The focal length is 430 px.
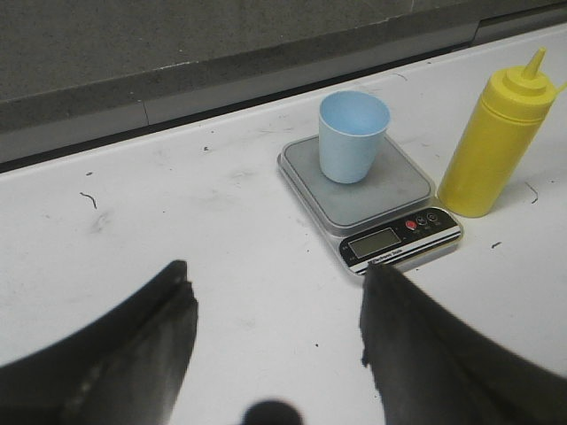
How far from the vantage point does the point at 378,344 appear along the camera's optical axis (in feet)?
0.350

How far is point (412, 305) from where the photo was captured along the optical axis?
9.1 cm

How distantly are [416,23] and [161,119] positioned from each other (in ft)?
1.376

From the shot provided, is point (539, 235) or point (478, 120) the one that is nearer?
point (478, 120)

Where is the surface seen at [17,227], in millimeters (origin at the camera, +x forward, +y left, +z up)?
(483, 294, -38)

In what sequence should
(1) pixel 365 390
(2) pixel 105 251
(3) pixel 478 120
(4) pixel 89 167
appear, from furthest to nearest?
1. (4) pixel 89 167
2. (2) pixel 105 251
3. (3) pixel 478 120
4. (1) pixel 365 390

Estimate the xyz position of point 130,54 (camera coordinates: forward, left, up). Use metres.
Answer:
(0.556, 0.195, 0.176)

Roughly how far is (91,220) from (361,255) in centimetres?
30.3

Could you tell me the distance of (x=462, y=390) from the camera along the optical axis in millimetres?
71

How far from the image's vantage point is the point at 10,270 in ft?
1.464

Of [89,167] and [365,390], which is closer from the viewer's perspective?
[365,390]

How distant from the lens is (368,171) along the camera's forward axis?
51.0 centimetres

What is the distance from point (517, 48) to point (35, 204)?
0.814 m

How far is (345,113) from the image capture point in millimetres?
481

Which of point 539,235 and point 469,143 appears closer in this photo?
point 469,143

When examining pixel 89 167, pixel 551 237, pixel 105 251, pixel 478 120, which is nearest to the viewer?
pixel 478 120

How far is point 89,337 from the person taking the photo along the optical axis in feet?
0.254

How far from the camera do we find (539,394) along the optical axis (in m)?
0.064

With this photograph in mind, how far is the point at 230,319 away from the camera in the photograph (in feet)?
1.375

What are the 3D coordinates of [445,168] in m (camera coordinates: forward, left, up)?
(0.573, -0.212, 0.032)

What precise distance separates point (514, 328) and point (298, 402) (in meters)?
0.221

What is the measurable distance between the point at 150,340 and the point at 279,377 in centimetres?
32.8

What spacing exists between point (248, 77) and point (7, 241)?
356 millimetres
